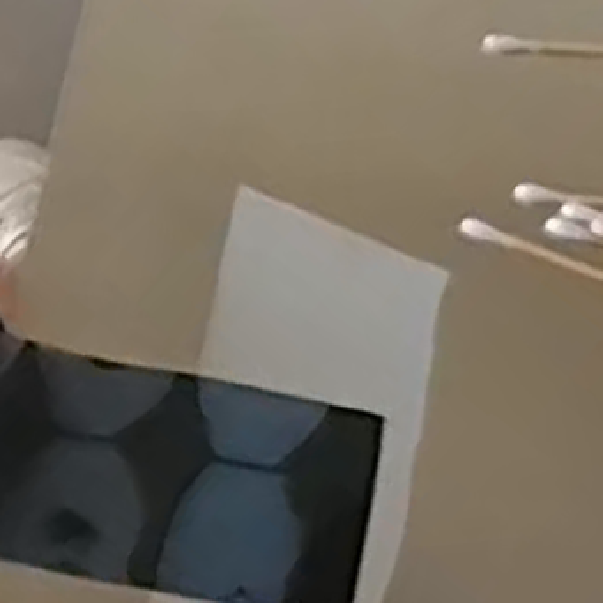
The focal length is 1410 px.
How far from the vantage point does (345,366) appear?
1.334ft

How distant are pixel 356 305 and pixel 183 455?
0.07 meters

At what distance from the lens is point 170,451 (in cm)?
40.7

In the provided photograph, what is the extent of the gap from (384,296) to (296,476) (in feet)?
0.19

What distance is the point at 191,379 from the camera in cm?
40.9

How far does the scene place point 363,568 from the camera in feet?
1.30

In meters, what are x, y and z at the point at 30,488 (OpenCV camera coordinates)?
(-0.077, 0.053, 0.401)

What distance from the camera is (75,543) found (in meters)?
0.40

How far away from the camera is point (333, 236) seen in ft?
1.35

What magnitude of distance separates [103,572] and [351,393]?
86 mm

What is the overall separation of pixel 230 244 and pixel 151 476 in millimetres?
71

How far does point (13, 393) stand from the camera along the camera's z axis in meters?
0.40

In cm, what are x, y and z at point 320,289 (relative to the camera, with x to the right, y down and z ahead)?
(0.6, -0.4, 41.1)

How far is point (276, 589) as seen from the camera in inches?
15.56

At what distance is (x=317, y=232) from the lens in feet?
1.35

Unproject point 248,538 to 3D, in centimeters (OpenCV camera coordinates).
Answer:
(-1.5, 6.7, 39.9)

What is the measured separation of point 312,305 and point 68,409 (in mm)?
77

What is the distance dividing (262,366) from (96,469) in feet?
0.18
